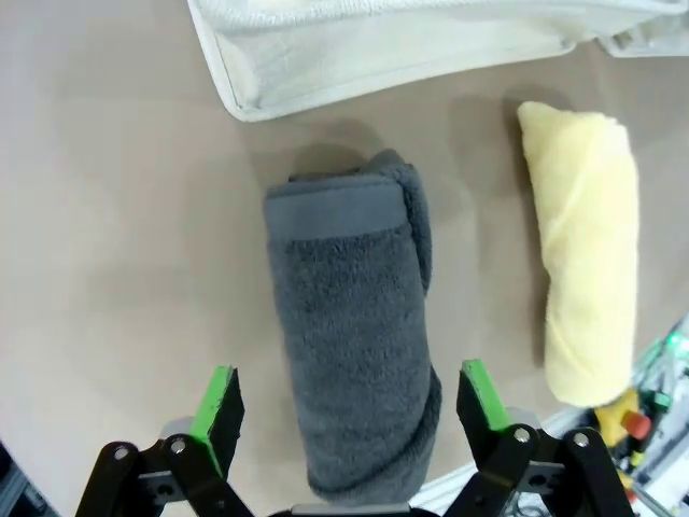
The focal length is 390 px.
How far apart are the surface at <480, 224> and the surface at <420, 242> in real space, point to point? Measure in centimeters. They're about 9.7 cm apart.
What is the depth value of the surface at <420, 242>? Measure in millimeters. Roughly 190 mm.
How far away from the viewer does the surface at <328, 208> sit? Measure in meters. Its depth is about 0.167 m.
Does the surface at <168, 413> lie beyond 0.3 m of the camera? nope
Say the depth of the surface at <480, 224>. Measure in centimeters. That's 26.5 cm.
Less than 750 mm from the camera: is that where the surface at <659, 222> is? yep
